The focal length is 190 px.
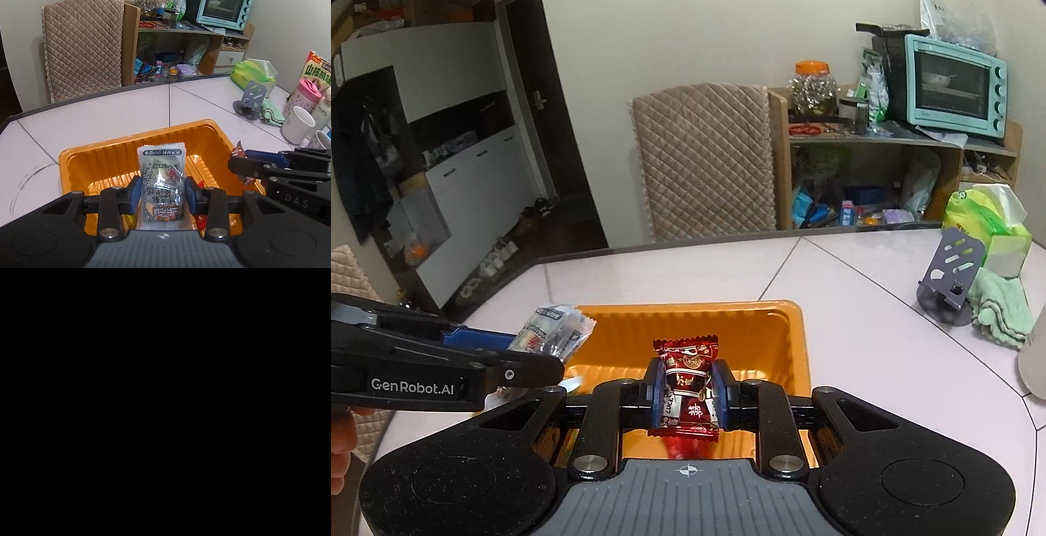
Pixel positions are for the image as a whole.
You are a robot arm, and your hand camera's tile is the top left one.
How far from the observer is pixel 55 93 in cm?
90.0

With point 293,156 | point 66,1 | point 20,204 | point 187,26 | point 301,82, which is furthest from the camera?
point 187,26

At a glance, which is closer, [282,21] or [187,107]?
[187,107]

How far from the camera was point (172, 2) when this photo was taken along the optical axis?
101.2 centimetres

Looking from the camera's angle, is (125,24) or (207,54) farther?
(207,54)

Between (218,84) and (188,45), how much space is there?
846mm

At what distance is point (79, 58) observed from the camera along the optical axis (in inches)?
33.90

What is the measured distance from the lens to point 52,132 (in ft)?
1.13

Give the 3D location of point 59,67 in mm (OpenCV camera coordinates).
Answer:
(-563, -356, 825)

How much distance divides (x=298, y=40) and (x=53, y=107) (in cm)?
132.3

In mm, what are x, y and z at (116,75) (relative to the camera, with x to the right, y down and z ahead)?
(-291, -351, 1033)

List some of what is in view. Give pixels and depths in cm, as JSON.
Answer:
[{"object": "silver packet", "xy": [160, 176], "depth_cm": 15.1}, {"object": "orange tray", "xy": [89, 161], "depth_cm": 26.3}]

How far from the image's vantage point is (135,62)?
3.248 ft

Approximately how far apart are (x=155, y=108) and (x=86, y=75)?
0.70 metres

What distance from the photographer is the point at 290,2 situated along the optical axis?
2.457 ft

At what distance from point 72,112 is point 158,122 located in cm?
20.6

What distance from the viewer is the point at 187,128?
12.58 inches

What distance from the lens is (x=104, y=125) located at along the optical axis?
0.39 m
